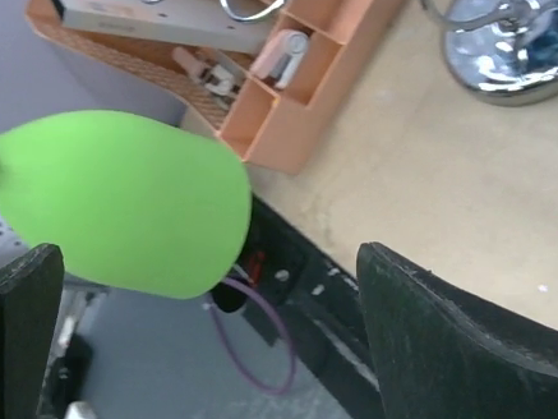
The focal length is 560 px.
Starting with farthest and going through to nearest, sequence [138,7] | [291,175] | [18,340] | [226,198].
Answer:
[291,175] → [138,7] → [226,198] → [18,340]

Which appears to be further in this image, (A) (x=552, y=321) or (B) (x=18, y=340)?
(A) (x=552, y=321)

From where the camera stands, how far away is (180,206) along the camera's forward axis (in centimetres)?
23.5

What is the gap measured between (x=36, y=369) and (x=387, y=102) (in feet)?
1.761

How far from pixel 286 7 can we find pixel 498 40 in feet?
0.730

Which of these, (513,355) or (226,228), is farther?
(226,228)

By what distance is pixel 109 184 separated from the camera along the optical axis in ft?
0.722

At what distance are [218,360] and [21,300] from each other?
0.638 m

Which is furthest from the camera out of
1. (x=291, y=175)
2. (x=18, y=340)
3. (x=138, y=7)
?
(x=291, y=175)

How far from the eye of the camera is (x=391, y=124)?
0.601 meters

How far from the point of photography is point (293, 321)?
645 millimetres

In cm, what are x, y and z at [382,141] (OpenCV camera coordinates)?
(10.8, -7.3, 60.6)

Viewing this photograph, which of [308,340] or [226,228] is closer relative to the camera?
[226,228]

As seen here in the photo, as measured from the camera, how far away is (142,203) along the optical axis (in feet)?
0.745

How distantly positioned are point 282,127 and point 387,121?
0.369 ft

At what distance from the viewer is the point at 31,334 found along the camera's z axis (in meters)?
0.117

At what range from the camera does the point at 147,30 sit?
553 millimetres

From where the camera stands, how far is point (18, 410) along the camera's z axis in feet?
0.361

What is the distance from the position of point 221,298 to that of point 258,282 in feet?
0.226

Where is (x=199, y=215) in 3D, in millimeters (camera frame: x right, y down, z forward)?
(-35, 2, 240)

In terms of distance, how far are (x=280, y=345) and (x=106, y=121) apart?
0.474 metres

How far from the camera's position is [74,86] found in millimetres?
784

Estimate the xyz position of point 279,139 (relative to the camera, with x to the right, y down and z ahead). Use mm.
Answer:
(-2, -79, 631)
